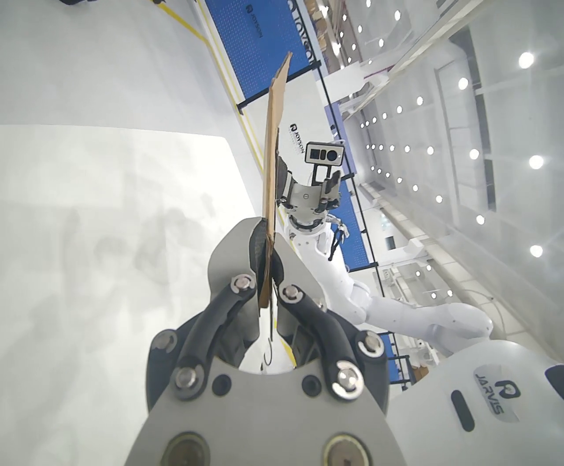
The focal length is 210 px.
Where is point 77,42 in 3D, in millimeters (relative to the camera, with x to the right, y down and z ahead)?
(-937, -948, 898)

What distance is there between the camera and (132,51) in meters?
1.25

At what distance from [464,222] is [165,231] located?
6189mm

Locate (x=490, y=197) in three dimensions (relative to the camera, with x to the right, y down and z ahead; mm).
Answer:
(4160, -747, 3701)

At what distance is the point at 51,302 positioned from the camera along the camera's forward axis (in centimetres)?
19.1

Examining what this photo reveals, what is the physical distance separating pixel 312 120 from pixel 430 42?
3135 millimetres

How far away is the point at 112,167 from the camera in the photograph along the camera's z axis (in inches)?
11.56

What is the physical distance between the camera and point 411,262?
549.3cm

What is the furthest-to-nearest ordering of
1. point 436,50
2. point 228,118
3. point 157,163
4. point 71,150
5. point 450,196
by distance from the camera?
point 450,196
point 436,50
point 228,118
point 157,163
point 71,150

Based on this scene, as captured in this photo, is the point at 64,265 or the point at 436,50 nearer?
the point at 64,265

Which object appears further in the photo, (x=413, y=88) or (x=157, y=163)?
(x=413, y=88)

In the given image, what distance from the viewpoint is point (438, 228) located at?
5289 mm

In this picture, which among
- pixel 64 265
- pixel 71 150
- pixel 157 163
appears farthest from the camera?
pixel 157 163

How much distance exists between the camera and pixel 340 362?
60mm

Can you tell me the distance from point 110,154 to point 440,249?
21.989 feet

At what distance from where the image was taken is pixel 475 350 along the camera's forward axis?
38.7 cm

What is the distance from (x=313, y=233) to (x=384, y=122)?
7464 millimetres

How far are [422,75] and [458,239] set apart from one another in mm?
3741

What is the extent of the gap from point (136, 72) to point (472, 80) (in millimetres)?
5008

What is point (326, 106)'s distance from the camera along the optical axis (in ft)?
8.69

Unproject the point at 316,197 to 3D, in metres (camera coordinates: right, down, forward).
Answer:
(0.075, -0.062, 0.334)

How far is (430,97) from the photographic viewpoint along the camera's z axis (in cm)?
425.1

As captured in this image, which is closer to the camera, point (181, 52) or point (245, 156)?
point (181, 52)
